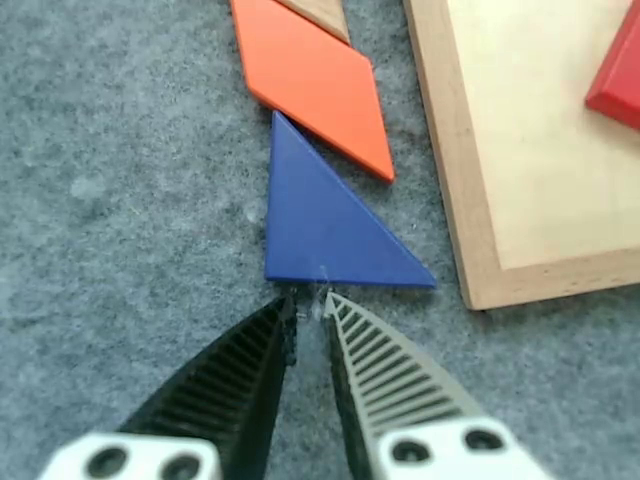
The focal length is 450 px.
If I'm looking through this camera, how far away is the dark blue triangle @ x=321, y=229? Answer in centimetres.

12.3 cm

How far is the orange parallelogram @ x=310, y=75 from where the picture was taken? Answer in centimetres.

12.6 cm

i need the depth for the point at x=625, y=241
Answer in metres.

0.125 m

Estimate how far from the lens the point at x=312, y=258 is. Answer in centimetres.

12.3 cm

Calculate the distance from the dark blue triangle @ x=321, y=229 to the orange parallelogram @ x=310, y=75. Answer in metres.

0.043 m

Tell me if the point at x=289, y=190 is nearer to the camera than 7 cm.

no

